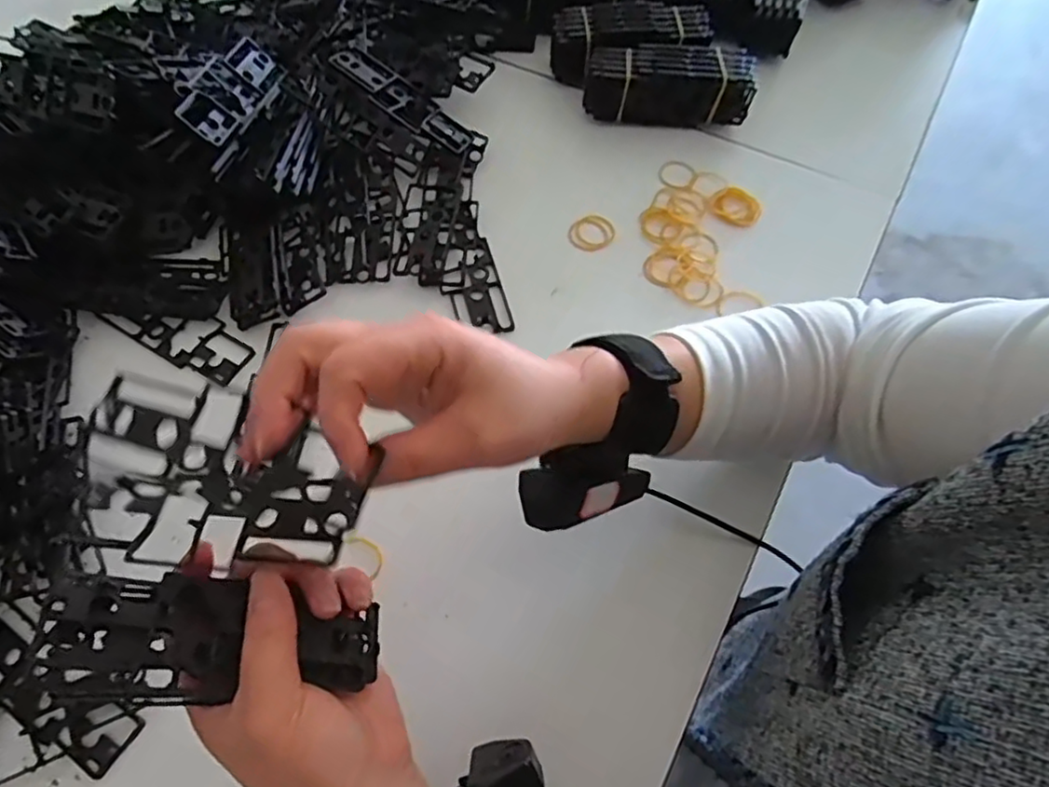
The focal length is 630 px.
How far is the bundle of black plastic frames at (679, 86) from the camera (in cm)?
51.3
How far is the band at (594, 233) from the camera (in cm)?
47.5
